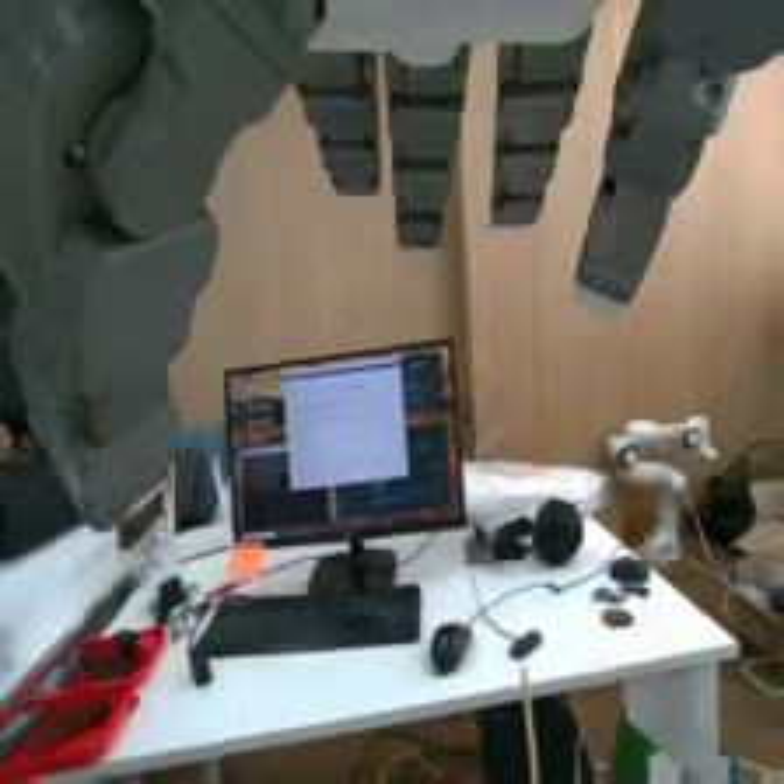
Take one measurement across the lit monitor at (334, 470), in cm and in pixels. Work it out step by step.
True size ≈ 53.0 cm
Edge pixels: (231, 478), (461, 461)
Size in the image = √((461 - 231)² + (478 - 461)²) = 231 px
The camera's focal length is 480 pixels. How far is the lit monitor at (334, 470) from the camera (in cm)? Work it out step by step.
Depth = focal length · true size / size in the image = 480 · 53.0 / 231 = 110.1 cm
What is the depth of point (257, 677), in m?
0.835
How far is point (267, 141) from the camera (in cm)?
255.8
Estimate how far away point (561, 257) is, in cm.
253.2
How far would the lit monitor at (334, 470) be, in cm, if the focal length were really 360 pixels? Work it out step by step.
Depth = focal length · true size / size in the image = 360 · 53.0 / 231 = 82.6 cm
